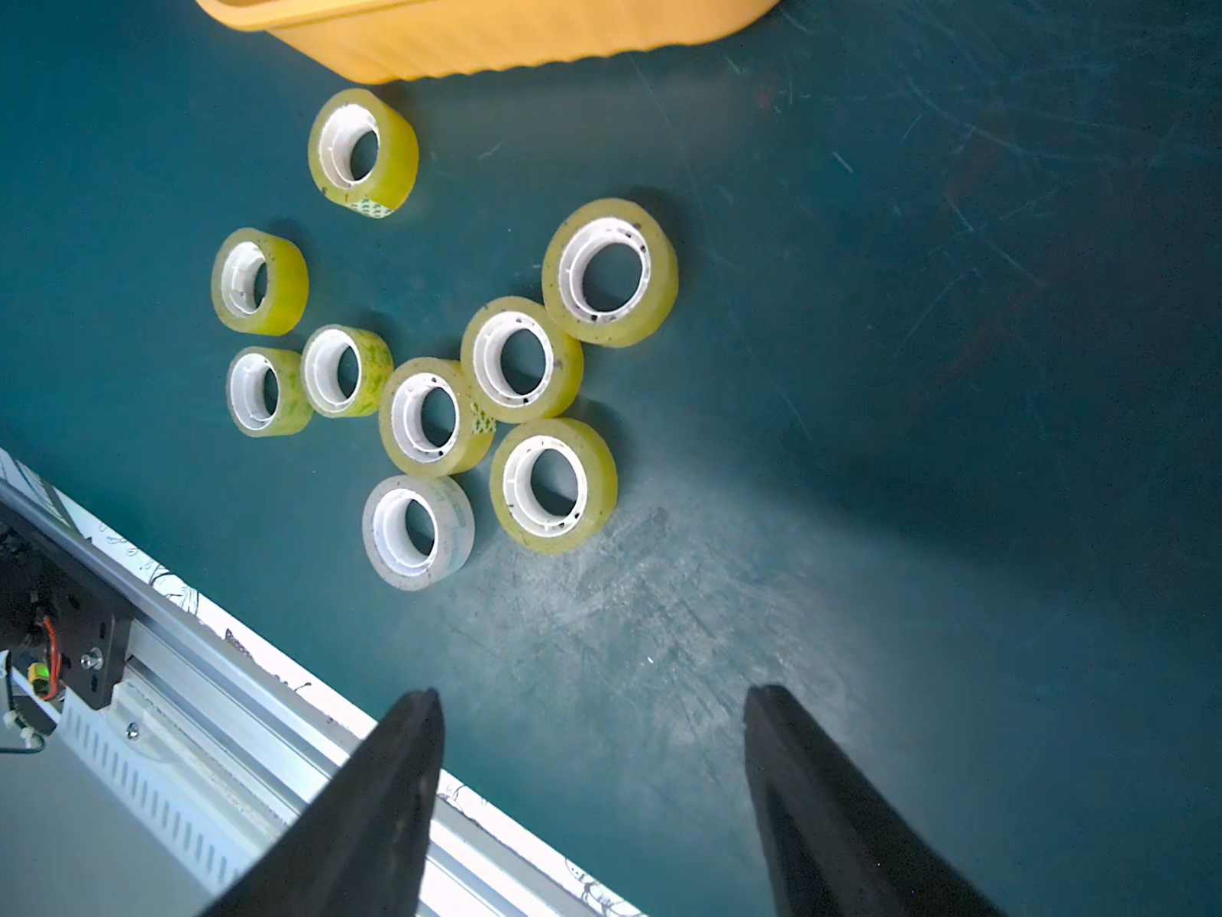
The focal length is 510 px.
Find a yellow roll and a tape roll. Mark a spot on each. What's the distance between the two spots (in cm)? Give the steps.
Yellow roll: at (425, 460), depth: about 21.9 cm
Tape roll: at (354, 116), depth: about 23.4 cm
Offset in the image plane: about 15.0 cm
Depth offset = 23.4 - 21.9 = 1.5 cm
Straight-line distance = sqrt(offset in the image plane^2 + depth offset^2) = sqrt(15.0^2 + 1.5^2) = 15.1 cm
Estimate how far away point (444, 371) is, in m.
0.212
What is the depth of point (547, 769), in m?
0.217
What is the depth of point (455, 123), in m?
0.228
